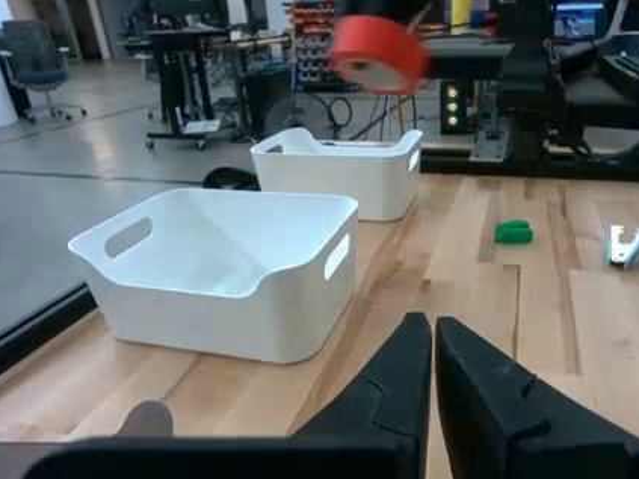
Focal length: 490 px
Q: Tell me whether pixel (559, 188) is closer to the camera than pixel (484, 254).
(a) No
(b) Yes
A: (a) No
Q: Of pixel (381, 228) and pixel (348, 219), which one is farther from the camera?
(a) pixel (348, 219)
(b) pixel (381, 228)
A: (b) pixel (381, 228)
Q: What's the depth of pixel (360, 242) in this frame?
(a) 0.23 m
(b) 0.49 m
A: (b) 0.49 m
